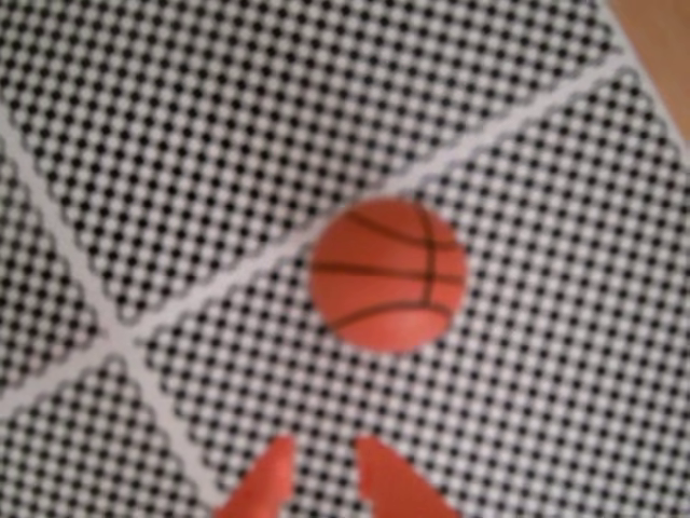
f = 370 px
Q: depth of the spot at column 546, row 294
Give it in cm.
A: The spot at column 546, row 294 sits about 17.2 cm away.
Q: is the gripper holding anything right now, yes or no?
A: No, nothing's gripped.
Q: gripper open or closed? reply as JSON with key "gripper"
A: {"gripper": "open"}
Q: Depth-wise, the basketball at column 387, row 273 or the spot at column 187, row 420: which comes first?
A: Should be the basketball at column 387, row 273.
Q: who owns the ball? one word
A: Unknown
